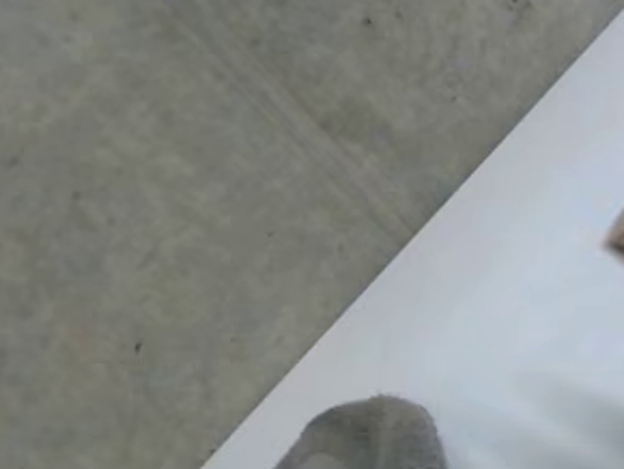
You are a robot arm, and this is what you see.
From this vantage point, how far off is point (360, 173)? Its depth is about 68.7 cm.
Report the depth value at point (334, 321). It's 69.0 cm away.
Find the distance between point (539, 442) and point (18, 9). About 48.1 cm apart.
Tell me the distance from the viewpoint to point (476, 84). 70.4 cm or so.
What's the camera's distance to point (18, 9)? Somewhere near 62.0 cm.
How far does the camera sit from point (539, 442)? The depth is 34.6 cm.
